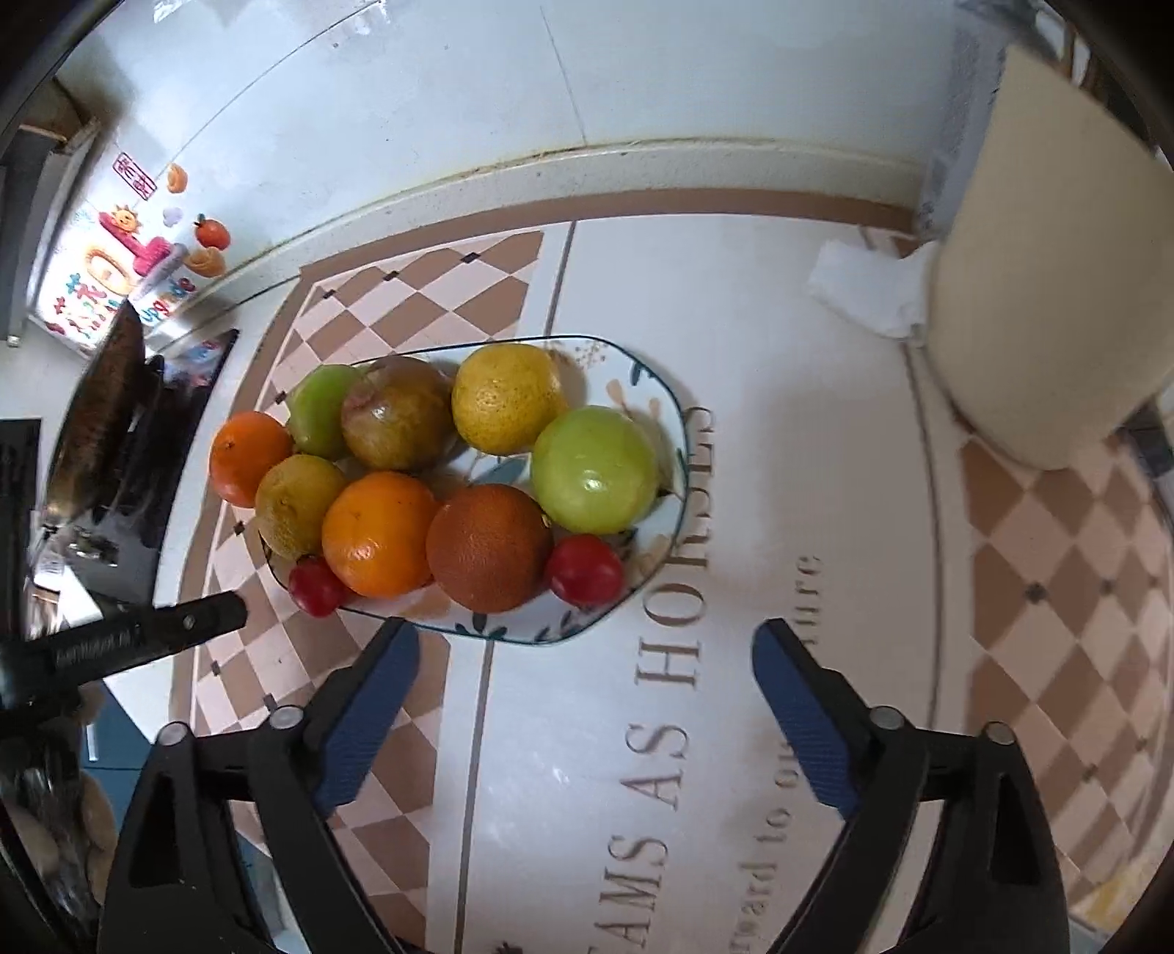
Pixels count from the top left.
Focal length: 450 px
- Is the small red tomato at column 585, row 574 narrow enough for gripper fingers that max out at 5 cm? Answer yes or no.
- yes
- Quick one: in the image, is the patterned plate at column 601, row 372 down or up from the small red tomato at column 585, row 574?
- up
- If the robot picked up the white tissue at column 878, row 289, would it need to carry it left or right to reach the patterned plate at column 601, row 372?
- left
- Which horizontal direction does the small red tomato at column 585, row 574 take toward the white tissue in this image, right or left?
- right
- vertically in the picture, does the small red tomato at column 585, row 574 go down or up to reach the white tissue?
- up
